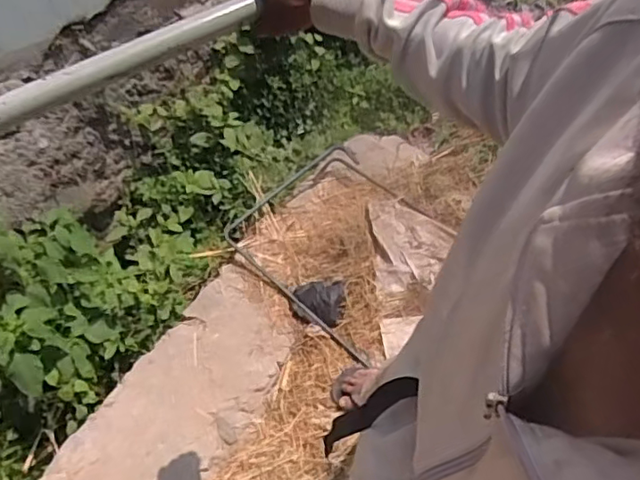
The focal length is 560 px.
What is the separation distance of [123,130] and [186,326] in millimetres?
852

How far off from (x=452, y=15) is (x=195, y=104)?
1907 millimetres

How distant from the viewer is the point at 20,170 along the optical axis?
1.752 meters

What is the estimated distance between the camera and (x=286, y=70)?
2.691m

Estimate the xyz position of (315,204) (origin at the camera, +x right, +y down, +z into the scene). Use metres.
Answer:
(-0.015, -0.120, 1.921)

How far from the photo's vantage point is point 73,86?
54.5 cm

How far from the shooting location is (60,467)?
137.5 cm

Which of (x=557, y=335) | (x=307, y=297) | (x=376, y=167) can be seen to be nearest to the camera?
(x=557, y=335)

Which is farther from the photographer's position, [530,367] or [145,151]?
[145,151]

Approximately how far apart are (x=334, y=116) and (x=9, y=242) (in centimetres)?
166.1

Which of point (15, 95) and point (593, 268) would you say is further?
point (15, 95)

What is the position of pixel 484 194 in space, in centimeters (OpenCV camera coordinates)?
(9.8, -2.7, 33.6)

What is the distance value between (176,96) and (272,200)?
2.234 feet

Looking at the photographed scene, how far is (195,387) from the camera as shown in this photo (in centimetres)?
148.0

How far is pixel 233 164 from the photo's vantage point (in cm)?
224.0

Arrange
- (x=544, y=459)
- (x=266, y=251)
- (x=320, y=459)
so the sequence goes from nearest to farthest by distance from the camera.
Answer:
(x=544, y=459), (x=320, y=459), (x=266, y=251)

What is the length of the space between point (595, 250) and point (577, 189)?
0.93 inches

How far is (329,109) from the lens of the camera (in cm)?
281.0

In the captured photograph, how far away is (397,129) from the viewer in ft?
8.558

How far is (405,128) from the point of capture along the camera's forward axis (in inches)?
101.61

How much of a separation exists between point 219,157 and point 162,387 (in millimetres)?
1088

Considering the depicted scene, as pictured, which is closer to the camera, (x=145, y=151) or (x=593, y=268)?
(x=593, y=268)

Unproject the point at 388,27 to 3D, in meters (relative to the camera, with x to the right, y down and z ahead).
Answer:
(0.065, -0.202, 0.537)
